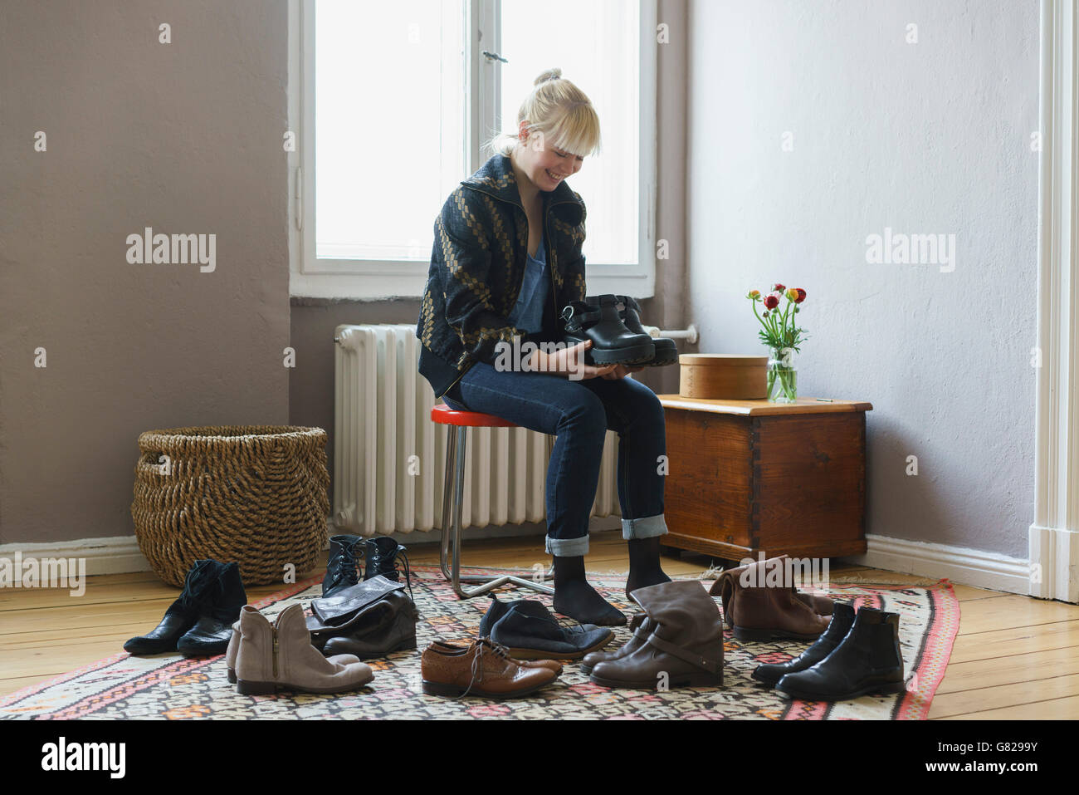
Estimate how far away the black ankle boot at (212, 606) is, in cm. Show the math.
Edge pixels: (237, 563), (191, 658)
Real size ≈ 20.4 cm
Apparent size = √((237 − 191)² + (658 − 563)²) = 106 px
Focal length ≈ 1040 px
Depth = focal length × real size / apparent size = 1040 × 20.4 / 106 = 200.2 cm
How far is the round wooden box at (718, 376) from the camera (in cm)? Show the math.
Edge pixels: (680, 376), (767, 377)
Real size ≈ 23.7 cm
Apparent size = √((767 − 680)² + (377 − 376)²) = 87 px
Depth = focal length × real size / apparent size = 1040 × 23.7 / 87 = 283.3 cm
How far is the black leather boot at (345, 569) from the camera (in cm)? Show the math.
Edge pixels: (345, 534), (339, 591)
Real size ≈ 12.1 cm
Apparent size = √((345 − 339)² + (591 − 534)²) = 57 px
Depth = focal length × real size / apparent size = 1040 × 12.1 / 57 = 220.8 cm
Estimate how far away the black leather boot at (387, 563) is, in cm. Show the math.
Edge pixels: (367, 540), (411, 596)
Real size ≈ 15.2 cm
Apparent size = √((411 − 367)² + (596 − 540)²) = 71 px
Depth = focal length × real size / apparent size = 1040 × 15.2 / 71 = 222.6 cm
